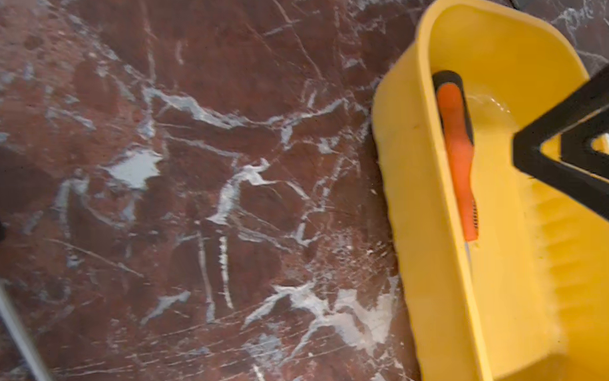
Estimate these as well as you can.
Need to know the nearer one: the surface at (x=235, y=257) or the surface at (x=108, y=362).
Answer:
Pretty sure it's the surface at (x=108, y=362).
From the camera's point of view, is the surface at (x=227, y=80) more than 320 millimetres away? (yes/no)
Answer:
no
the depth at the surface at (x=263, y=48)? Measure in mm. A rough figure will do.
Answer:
The depth is 263 millimetres.
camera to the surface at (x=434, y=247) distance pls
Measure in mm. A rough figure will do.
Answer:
Maybe 216 millimetres.
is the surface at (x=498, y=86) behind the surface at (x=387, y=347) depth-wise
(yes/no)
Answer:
yes
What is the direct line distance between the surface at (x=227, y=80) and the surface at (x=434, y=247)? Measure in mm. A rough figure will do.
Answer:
Approximately 131 millimetres.
